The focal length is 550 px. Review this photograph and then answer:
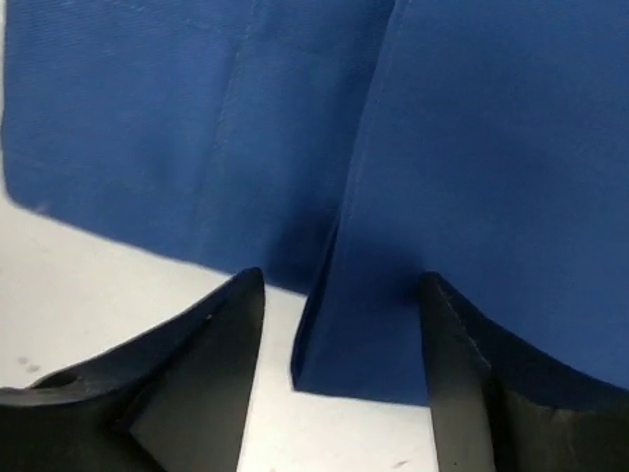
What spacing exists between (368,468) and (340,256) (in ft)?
0.499

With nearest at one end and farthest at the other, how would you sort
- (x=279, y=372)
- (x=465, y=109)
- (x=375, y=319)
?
(x=465, y=109) < (x=375, y=319) < (x=279, y=372)

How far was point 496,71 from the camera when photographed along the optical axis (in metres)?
0.119

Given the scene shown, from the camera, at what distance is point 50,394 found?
0.071 m

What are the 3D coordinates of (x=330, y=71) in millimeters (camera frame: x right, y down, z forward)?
(4, -38, 127)

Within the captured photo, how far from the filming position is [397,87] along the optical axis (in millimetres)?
122

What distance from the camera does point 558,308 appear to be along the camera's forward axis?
152 mm

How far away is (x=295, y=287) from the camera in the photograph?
16.2 centimetres

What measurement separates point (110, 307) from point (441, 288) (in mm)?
141

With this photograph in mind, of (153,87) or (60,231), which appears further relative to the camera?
(60,231)

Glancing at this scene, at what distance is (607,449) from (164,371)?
2.44 inches

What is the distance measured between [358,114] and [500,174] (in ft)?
0.128

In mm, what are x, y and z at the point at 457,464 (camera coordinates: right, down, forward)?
(24, 38, 90)

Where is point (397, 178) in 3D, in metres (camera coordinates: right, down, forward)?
(0.020, -0.014, 0.133)

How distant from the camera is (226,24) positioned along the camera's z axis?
124mm

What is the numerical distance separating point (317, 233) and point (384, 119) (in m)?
0.038

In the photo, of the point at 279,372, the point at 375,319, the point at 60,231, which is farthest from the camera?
the point at 279,372

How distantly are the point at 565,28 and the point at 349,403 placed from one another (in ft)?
0.558

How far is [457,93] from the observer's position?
0.122 metres

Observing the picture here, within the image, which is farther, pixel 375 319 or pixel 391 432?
pixel 391 432

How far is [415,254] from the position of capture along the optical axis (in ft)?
0.464

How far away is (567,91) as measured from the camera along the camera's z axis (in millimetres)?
121

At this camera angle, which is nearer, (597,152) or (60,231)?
(597,152)
